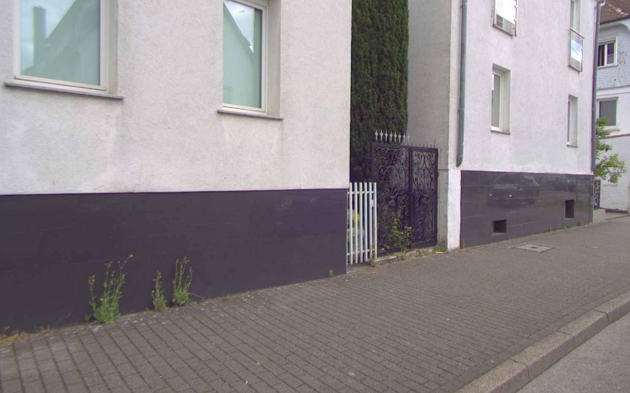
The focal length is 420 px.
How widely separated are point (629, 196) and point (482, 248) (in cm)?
1473

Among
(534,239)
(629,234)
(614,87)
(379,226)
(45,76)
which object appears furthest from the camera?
(614,87)

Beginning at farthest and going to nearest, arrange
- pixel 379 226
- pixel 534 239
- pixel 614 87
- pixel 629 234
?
pixel 614 87, pixel 629 234, pixel 534 239, pixel 379 226

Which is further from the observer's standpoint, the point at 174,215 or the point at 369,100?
the point at 369,100

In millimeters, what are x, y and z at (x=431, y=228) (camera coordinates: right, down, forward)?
(2253, 603, 8094)

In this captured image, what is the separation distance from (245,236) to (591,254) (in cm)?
676

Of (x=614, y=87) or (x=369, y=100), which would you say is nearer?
(x=369, y=100)

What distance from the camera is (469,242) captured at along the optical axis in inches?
323

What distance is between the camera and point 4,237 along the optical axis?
10.9 ft

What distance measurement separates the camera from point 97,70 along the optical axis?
3995mm

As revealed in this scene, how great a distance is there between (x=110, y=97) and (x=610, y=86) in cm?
2412

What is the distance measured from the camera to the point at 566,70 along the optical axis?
37.3 feet

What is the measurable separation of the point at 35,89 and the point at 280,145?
8.16 feet

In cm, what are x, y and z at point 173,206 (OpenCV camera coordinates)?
(-141, 9, 423)

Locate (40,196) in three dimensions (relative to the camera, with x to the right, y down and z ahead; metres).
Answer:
(-2.24, 0.00, 3.47)

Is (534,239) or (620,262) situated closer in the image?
(620,262)

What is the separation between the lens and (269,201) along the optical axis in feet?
16.3

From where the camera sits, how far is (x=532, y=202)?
33.1 feet

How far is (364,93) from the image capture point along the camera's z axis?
23.0 feet

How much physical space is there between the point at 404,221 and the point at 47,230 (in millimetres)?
5531

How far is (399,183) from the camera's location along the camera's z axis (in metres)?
8.58

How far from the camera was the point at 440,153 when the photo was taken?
7849mm

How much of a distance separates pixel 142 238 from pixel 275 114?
6.45 ft
